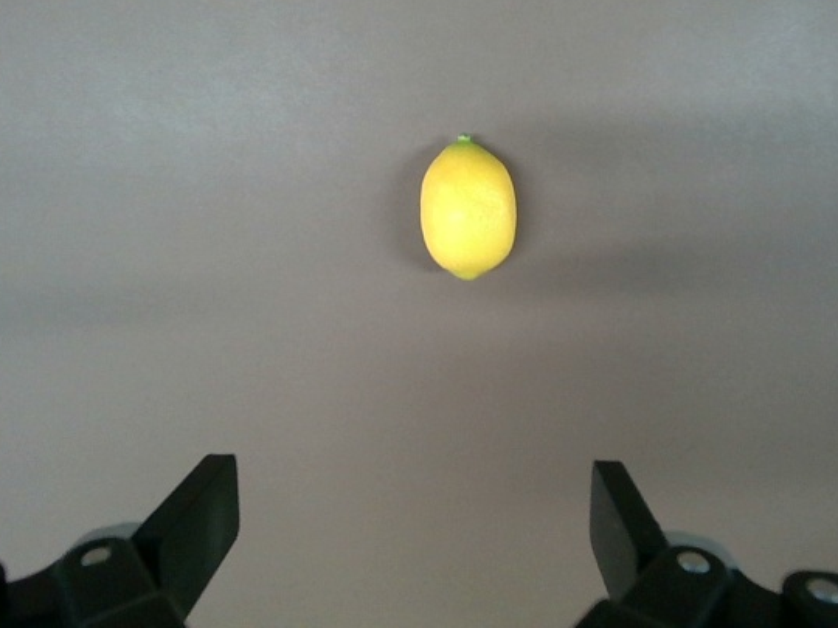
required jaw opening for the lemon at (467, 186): 0.06m
